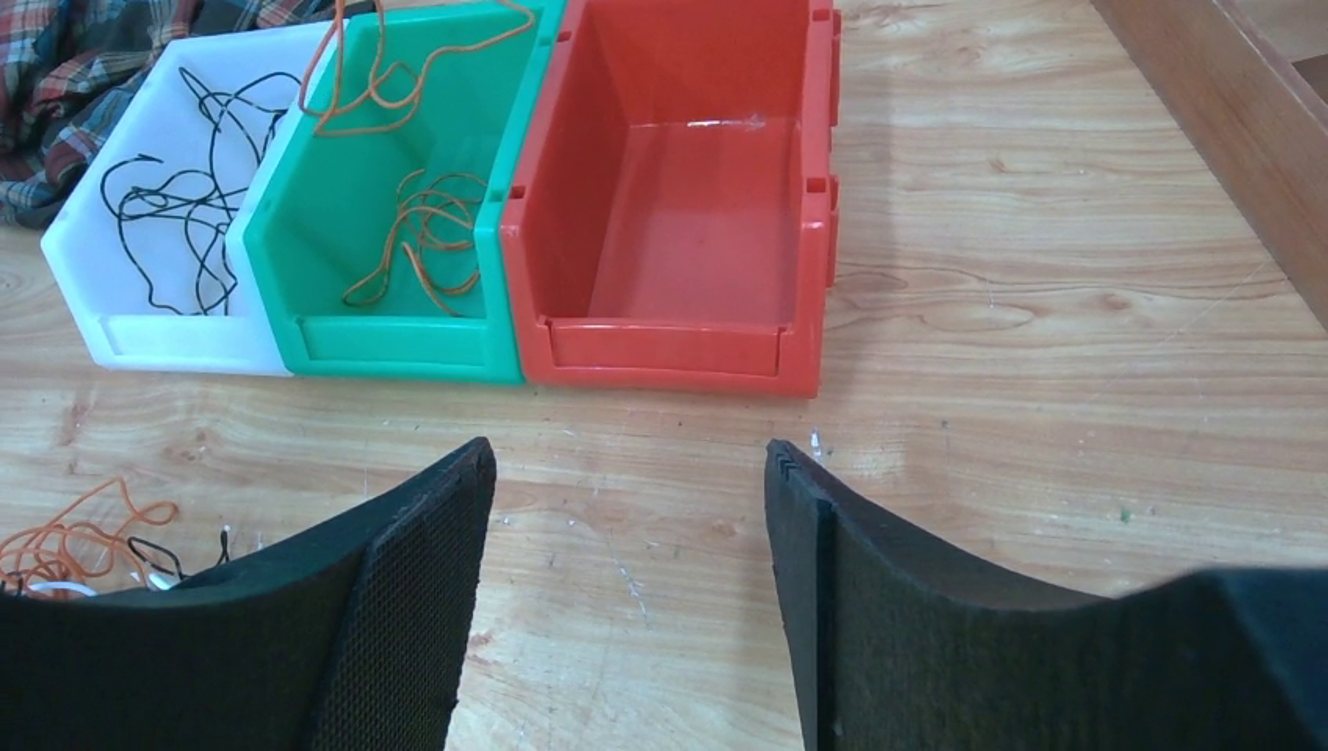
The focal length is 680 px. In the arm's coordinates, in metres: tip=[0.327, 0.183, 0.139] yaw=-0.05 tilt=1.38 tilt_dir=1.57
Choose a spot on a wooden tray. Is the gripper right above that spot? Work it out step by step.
Wooden tray: pixel (1228, 55)
Going straight down, the gripper lands at: (718, 580)
Offset right in the picture ≈ 0.219 m
Offset up in the picture ≈ 0.186 m
Picture right, in the arm's axes = (cos(yaw), sin(yaw)) = (cos(-0.05), sin(-0.05)) = (0.999, -0.050)
Picture up, in the arm's axes = (-sin(yaw), cos(yaw)) = (0.050, 0.999)
Move = offset right × picture right + offset up × picture up = 0.219 × (0.999, -0.050) + 0.186 × (0.050, 0.999) = (0.228, 0.175) m
Target = tip + move = (0.327, 0.183) + (0.228, 0.175) = (0.555, 0.358) m
Distance to move = √(0.228² + 0.175²) = 0.287 m
Lined up (within 0.02 m)? 0.287 ≥ 0.02, so no
